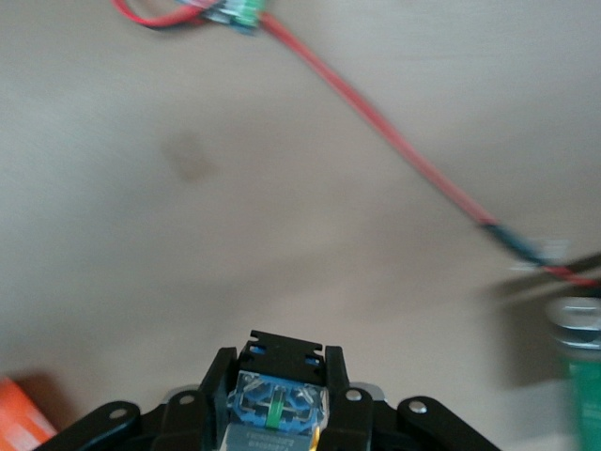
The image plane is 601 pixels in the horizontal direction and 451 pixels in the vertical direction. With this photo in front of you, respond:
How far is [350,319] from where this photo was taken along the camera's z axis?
279 millimetres

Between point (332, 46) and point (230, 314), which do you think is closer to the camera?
point (332, 46)

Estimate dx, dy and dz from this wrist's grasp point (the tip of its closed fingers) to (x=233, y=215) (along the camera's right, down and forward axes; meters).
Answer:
(-0.036, -0.072, 0.078)

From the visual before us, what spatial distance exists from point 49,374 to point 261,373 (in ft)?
0.853

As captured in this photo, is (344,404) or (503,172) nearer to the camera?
(344,404)

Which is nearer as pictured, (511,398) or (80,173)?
(80,173)

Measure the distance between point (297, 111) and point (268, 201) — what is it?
0.196 feet

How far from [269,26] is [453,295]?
220mm

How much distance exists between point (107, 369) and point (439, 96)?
0.316 metres

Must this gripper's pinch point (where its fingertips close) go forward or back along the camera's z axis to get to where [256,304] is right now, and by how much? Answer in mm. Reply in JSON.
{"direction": "forward", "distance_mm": 106}

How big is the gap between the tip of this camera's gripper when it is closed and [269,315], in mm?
112

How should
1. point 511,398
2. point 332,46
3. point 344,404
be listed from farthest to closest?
point 511,398 → point 332,46 → point 344,404

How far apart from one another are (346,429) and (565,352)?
20.6cm

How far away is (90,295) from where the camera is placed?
0.263 m

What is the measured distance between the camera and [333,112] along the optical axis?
217mm

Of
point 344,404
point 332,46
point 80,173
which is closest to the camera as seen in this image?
point 344,404

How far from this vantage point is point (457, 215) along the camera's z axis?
0.247m

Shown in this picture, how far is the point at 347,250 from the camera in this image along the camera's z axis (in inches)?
10.03

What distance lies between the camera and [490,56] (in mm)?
207

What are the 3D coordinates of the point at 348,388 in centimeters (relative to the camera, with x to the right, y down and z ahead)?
(1.5, 5.3, 12.0)

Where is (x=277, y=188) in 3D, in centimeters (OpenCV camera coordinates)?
(-1.7, -2.7, 23.5)

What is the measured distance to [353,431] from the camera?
92mm

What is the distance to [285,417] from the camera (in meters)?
0.128

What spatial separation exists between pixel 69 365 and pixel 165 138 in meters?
0.207

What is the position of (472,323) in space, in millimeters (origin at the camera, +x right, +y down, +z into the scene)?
(133, 74, 284)

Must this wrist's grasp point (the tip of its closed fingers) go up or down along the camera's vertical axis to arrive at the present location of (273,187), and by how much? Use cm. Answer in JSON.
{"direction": "up", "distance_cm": 8.9}

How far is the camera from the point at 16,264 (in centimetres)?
25.1
